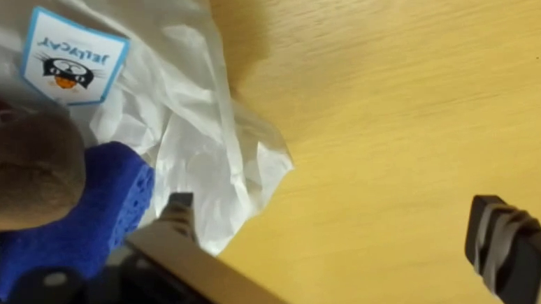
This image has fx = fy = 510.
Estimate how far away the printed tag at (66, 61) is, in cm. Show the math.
Actual span: about 3.4 cm
Endpoints: (24, 46), (115, 80)
Span in the image = sqrt((115 - 24)^2 + (80 - 46)^2) = 97 px
Distance = focal length * actual span / span in the image = 510 * 3.4 / 97 = 17.9 cm
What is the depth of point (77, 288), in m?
0.103
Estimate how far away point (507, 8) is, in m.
0.274
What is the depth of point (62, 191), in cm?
18.4
